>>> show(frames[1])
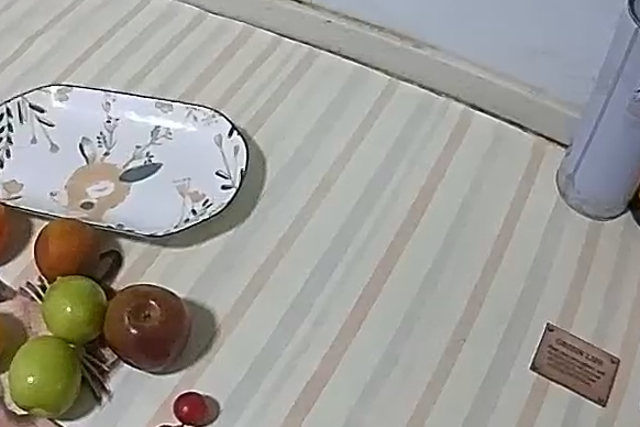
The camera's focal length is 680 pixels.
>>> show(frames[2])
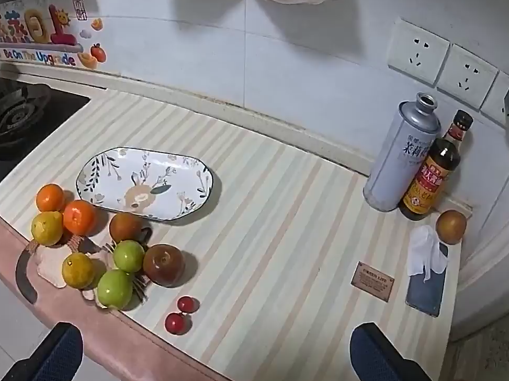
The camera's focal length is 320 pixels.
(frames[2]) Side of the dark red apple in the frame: left.
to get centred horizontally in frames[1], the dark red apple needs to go right.
